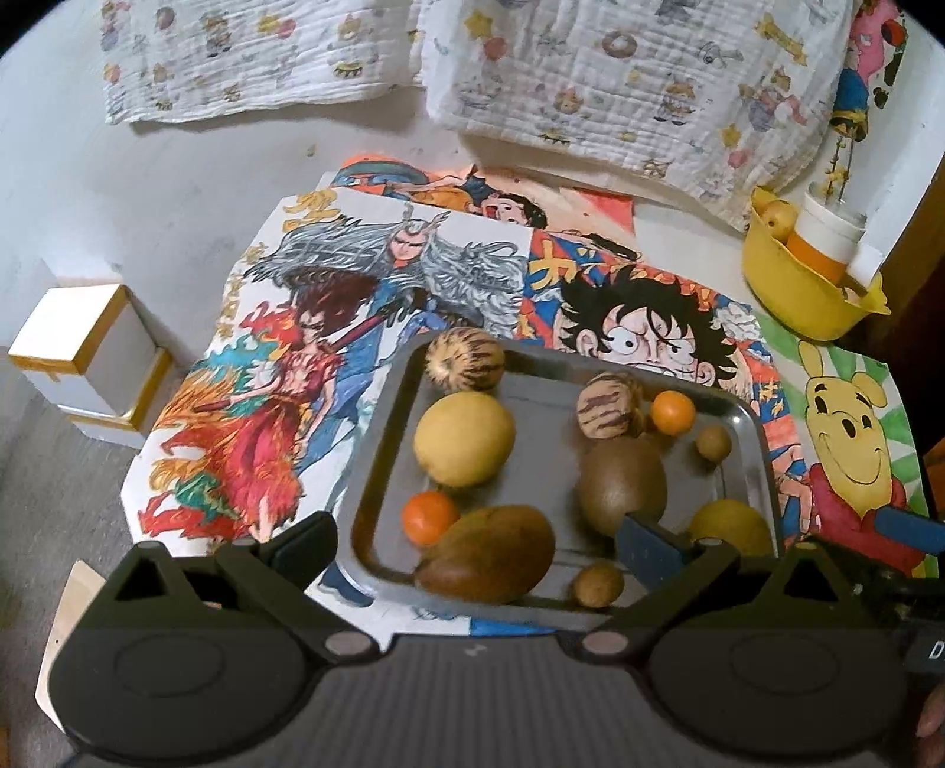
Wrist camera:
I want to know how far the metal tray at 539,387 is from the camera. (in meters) The metal tray at 539,387 sits about 0.325 m away.
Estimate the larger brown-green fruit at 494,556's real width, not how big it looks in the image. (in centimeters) I'd put it at 6.5 cm.
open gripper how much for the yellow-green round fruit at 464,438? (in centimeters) It measures about 5.8 cm.
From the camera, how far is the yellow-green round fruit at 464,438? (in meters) The yellow-green round fruit at 464,438 sits about 0.243 m away.
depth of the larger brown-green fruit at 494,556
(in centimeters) I'd estimate 19.8 cm.
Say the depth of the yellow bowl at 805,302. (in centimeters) 35.8 cm from the camera.
